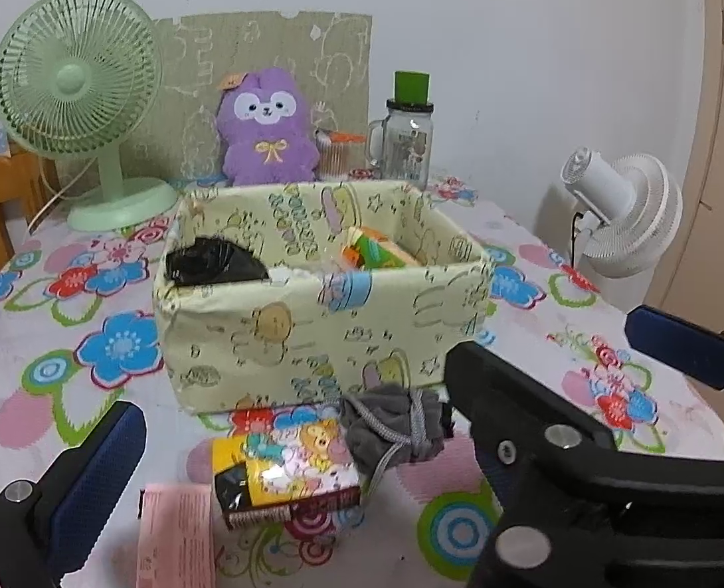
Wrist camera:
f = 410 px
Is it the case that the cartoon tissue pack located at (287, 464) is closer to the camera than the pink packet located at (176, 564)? Nope
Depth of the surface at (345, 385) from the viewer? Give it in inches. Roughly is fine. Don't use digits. Ten inches
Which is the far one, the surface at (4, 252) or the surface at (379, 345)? The surface at (4, 252)
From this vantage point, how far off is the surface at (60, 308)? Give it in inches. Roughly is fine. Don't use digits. Thirteen inches
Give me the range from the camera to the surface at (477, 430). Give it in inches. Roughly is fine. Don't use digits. Three inches
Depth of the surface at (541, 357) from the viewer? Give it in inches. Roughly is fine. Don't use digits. Thirteen inches
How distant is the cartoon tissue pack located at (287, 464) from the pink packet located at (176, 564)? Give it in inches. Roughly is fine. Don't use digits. Three inches
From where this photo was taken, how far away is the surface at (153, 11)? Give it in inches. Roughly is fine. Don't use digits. Eighteen inches
